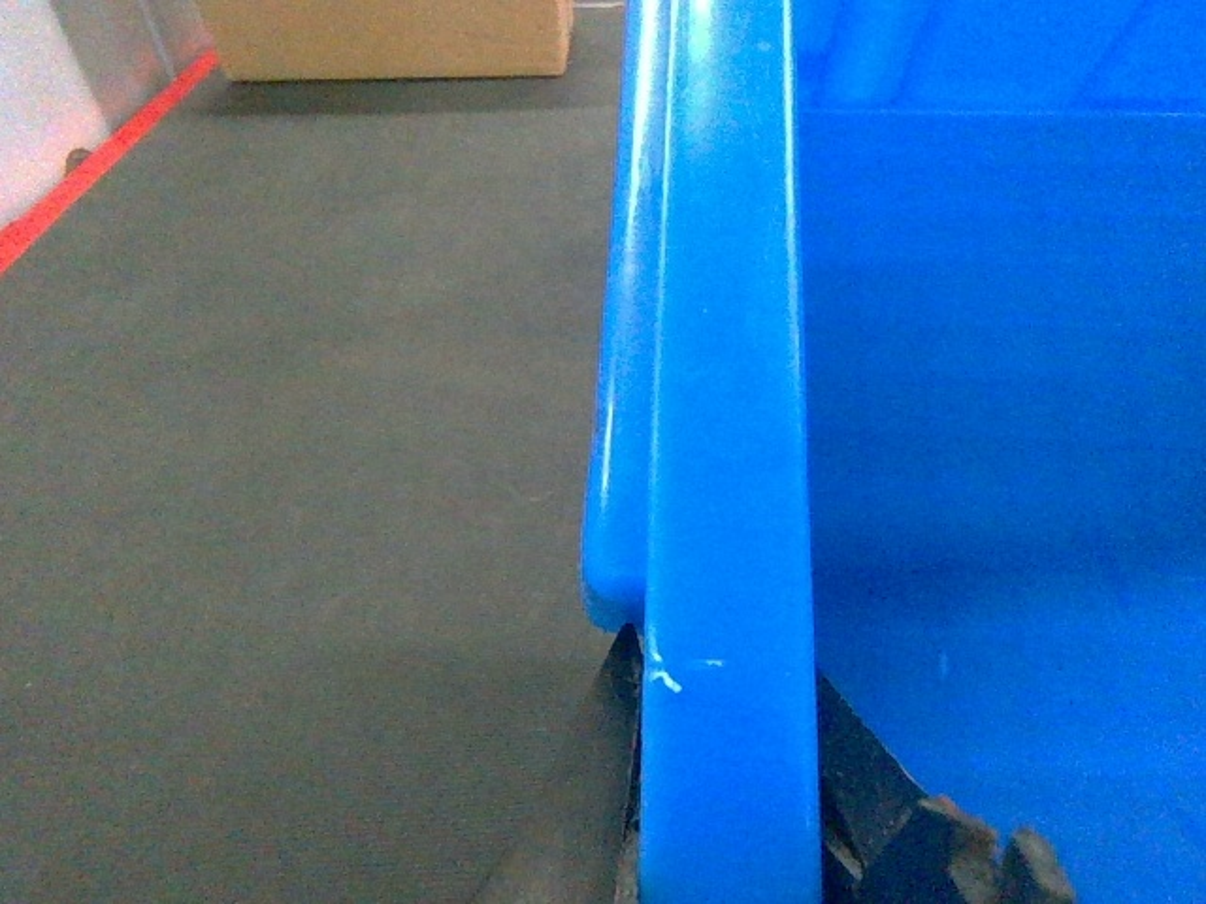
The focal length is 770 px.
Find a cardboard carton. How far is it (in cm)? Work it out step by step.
Position in the image: (387, 38)
Endpoints: (213, 41), (570, 41)
Apparent size = 570 − 213 = 357 px
True size ≈ 44.7 cm
Distance from the camera = focal length × true size / apparent size = 770 × 44.7 / 357 = 96.4 cm
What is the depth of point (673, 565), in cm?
6.8
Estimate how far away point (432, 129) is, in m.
0.881
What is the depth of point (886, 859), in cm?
6.2
